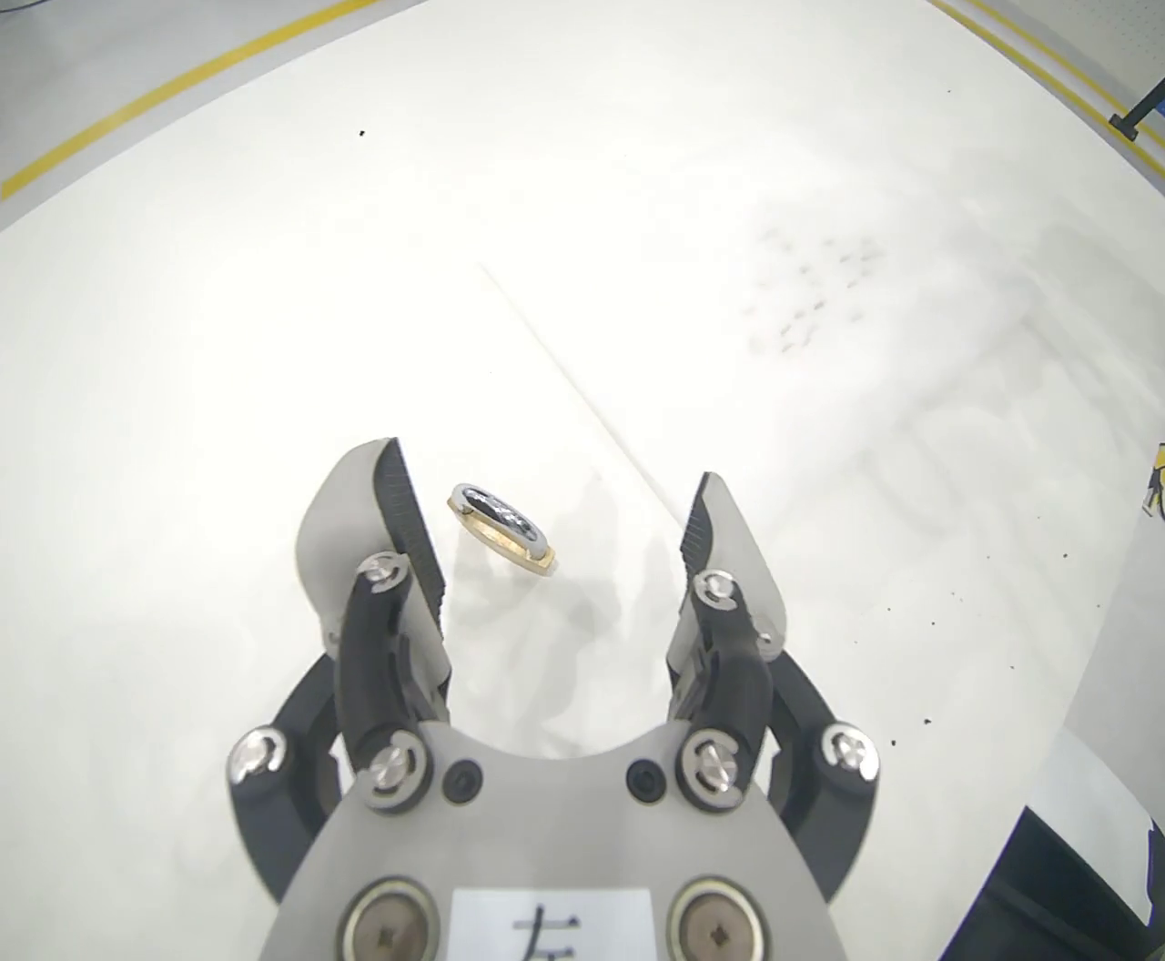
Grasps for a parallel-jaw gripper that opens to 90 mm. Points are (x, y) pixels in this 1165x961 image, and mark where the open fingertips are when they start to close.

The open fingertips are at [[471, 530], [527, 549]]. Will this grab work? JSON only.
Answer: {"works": false, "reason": "too_narrow"}

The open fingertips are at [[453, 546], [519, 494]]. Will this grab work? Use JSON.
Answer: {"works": true}

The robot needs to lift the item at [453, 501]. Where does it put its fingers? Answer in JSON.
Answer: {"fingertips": [[484, 574], [530, 501]]}

